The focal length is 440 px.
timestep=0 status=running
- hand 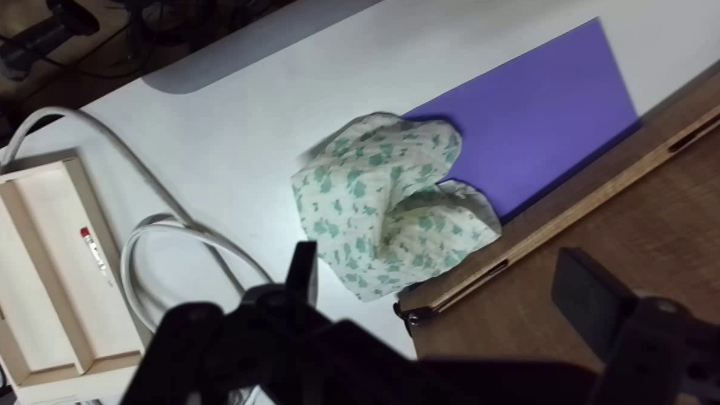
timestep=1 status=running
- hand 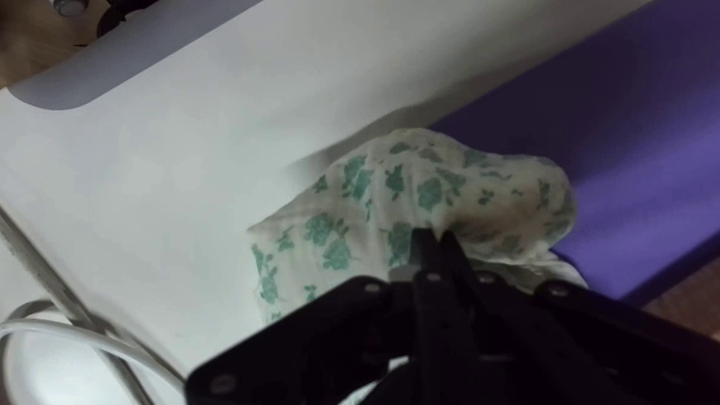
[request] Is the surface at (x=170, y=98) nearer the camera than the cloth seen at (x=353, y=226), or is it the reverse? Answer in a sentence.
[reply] Looking at the surface at (x=170, y=98) and the cloth seen at (x=353, y=226), the camera sits closer to the cloth seen at (x=353, y=226).
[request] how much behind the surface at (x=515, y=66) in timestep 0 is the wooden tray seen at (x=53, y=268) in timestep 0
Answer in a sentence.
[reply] Taking the surface at (x=515, y=66) in timestep 0 as the reference, the wooden tray seen at (x=53, y=268) in timestep 0 is farther away by 120 mm.
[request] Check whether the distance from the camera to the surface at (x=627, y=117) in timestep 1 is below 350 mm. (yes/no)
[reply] yes
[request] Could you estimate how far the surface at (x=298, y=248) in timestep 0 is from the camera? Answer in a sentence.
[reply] The range from the camera to the surface at (x=298, y=248) in timestep 0 is 148 mm.
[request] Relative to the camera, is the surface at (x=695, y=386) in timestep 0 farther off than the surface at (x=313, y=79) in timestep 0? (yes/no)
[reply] no
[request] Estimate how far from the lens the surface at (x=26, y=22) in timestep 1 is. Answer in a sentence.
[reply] The depth of the surface at (x=26, y=22) in timestep 1 is 1065 mm.
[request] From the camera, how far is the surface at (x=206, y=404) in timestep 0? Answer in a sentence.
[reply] From where the picture was taken, the surface at (x=206, y=404) in timestep 0 is about 90 mm away.
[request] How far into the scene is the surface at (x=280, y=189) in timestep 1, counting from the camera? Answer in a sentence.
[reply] Relative to the camera, the surface at (x=280, y=189) in timestep 1 sits at a depth of 261 mm.
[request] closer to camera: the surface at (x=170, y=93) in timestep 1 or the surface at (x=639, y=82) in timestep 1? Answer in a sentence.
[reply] Out of the surface at (x=170, y=93) in timestep 1 and the surface at (x=639, y=82) in timestep 1, closest to the camera is the surface at (x=639, y=82) in timestep 1.
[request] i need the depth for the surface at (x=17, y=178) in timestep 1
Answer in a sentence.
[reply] Measured from the camera, the surface at (x=17, y=178) in timestep 1 is 293 mm away.
